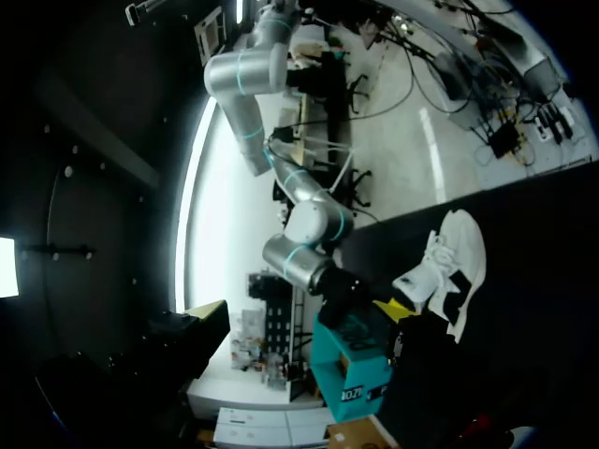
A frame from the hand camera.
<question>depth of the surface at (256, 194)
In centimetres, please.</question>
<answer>Around 320.5 cm.</answer>
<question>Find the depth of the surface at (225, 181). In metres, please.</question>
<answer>3.156 m.</answer>
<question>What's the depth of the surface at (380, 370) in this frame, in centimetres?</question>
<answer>Somewhere near 42.7 cm.</answer>
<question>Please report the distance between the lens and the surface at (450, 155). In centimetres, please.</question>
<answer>Estimated at 99.1 cm.</answer>
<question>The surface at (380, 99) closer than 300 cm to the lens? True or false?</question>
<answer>true</answer>
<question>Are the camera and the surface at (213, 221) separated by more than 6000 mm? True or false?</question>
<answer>false</answer>
